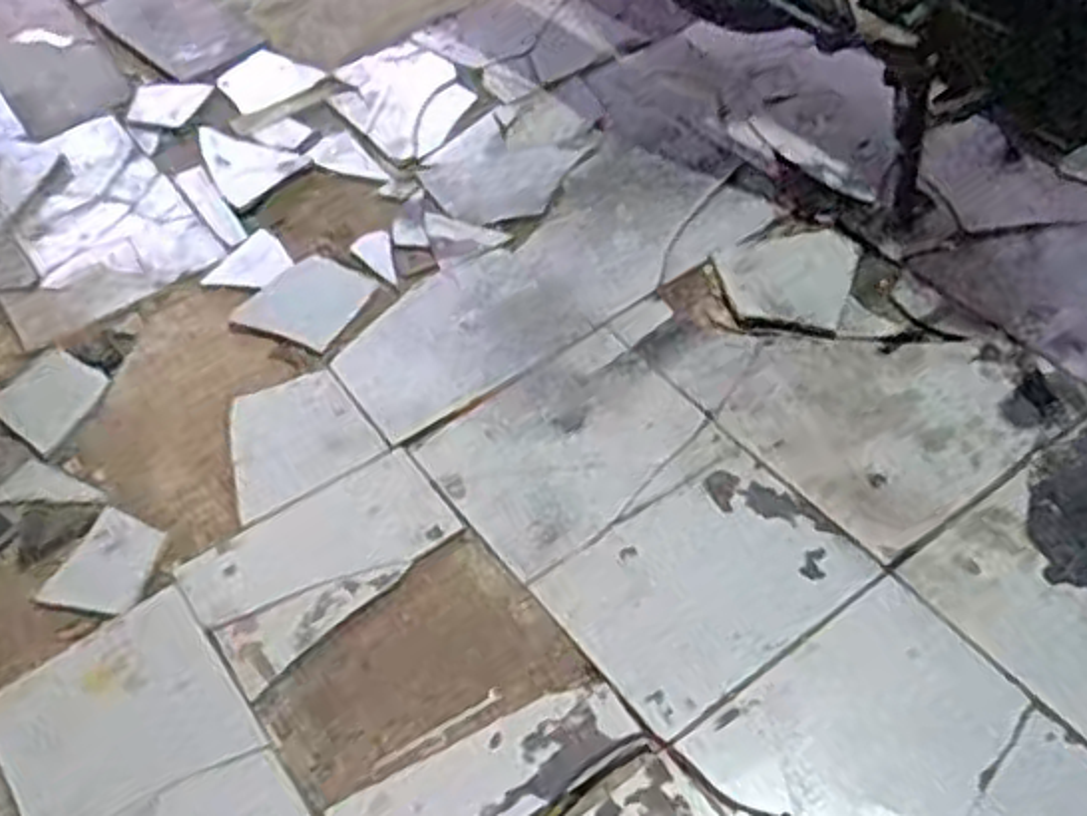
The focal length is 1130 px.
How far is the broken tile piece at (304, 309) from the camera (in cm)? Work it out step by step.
Edges: (230, 320), (379, 284)
Real size ≈ 18.0 cm
Size in the image = √((379 − 230)² + (320 − 284)²) = 153 px
Distance from the camera = focal length × real size ÷ size in the image = 1130 × 18.0 ÷ 153 = 132.9 cm
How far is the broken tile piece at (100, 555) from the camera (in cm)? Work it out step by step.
Edges: (35, 600), (166, 534)
Real size ≈ 14.3 cm
Size in the image = √((166 − 35)² + (600 − 534)²) = 147 px
Distance from the camera = focal length × real size ÷ size in the image = 1130 × 14.3 ÷ 147 = 109.9 cm
